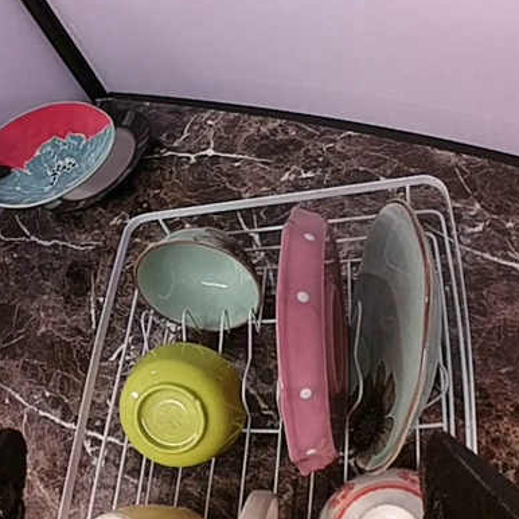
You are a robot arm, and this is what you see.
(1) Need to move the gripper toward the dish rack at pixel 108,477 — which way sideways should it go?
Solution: left
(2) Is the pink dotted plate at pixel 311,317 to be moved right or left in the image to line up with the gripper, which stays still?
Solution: left
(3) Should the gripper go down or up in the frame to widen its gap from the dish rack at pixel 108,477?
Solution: up
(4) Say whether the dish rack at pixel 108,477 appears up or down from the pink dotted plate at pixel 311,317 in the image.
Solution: down
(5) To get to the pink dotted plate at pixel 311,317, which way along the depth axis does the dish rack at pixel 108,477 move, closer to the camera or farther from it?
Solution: closer
